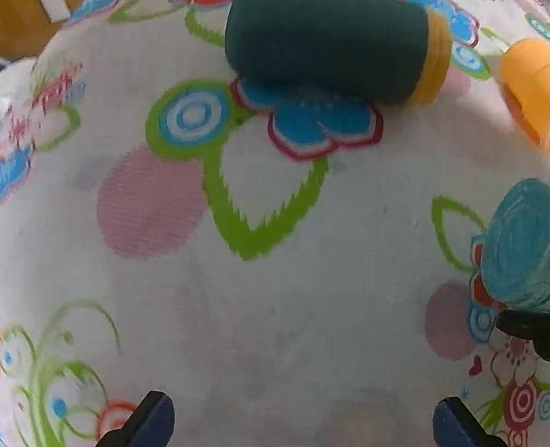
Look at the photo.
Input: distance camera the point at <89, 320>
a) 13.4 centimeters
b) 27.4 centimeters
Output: a
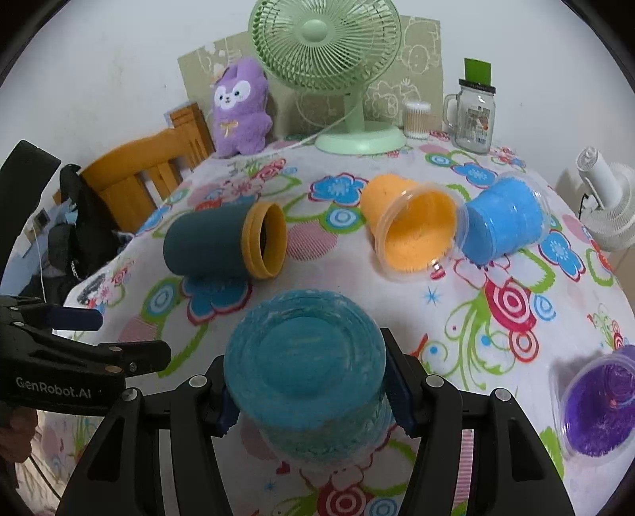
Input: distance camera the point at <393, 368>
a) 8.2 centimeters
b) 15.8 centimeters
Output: a
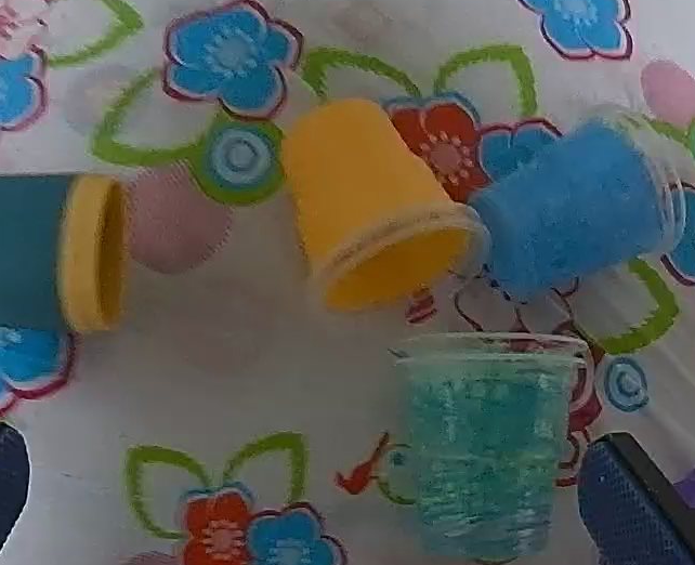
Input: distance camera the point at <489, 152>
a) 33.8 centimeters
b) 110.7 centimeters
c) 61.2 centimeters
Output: a
